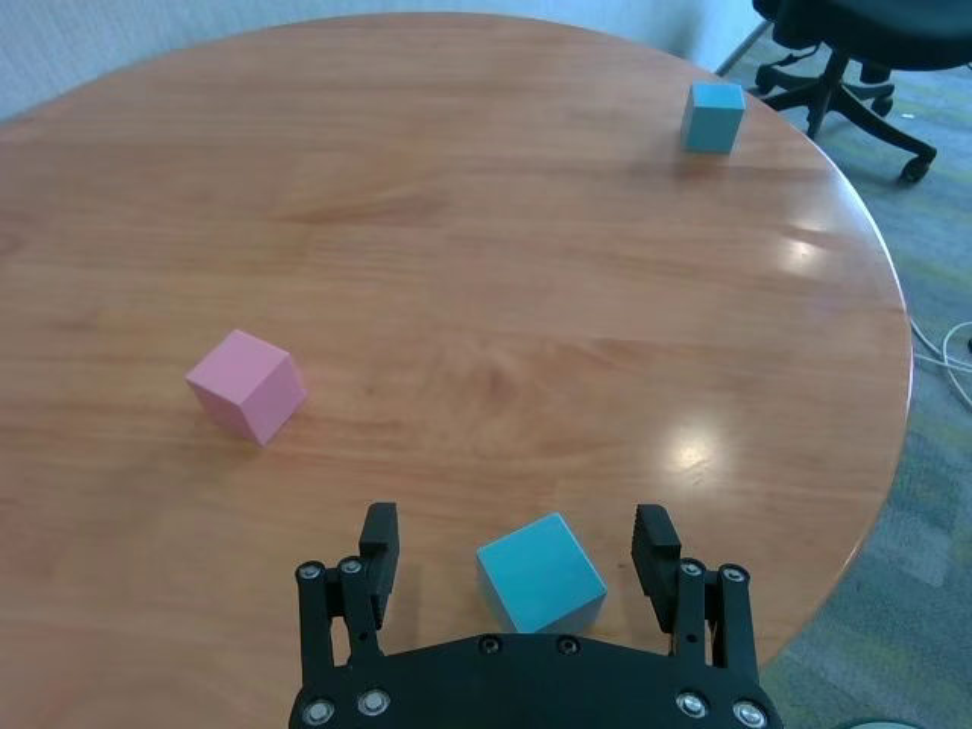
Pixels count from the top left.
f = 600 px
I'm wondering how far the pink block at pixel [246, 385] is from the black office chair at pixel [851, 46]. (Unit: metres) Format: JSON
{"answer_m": 1.610}

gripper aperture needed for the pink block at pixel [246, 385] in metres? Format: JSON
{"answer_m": 0.043}

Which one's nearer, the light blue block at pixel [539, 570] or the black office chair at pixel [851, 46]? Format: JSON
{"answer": "light blue block"}

